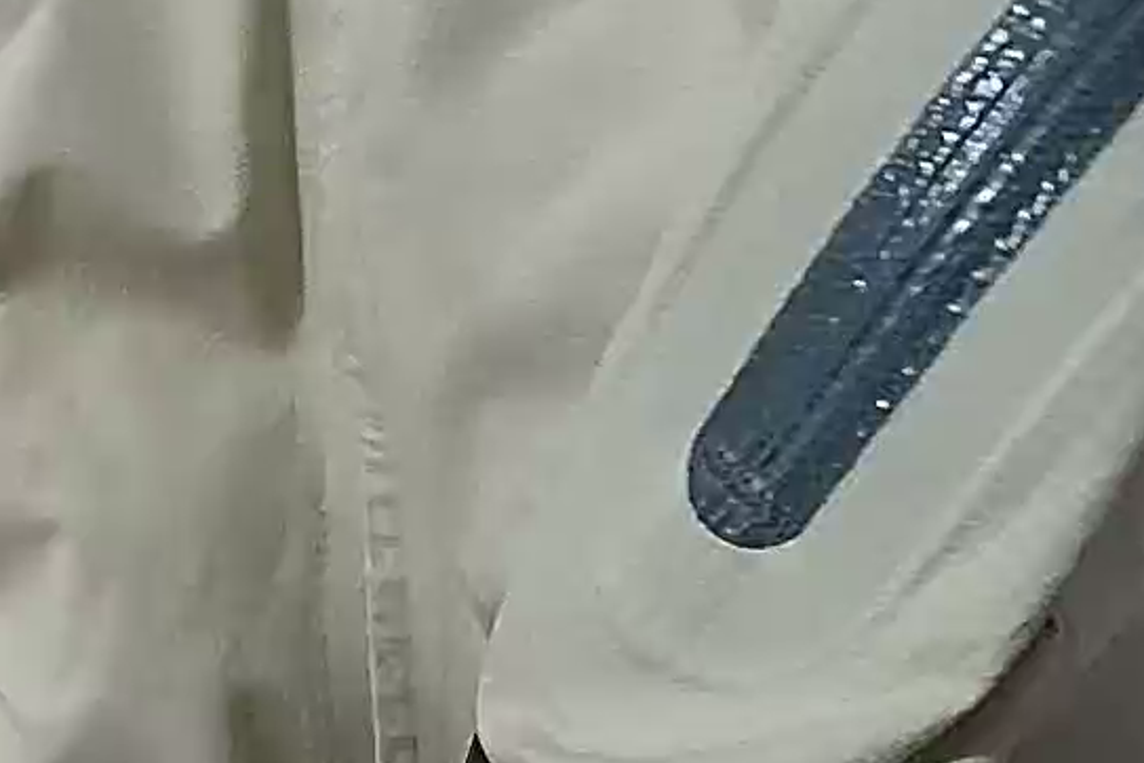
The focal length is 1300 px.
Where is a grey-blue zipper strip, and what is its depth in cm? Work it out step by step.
Location: (1008, 161)
Edge pixels: (949, 78), (1077, 182)
Apparent size = √((1077 - 949)² + (182 - 78)²) = 165 px
Physical size ≈ 1.2 cm
Depth = focal length × physical size / apparent size = 1300 × 1.2 / 165 = 9.5 cm
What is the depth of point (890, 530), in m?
0.087
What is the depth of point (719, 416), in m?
0.094
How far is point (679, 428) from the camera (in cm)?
9.5
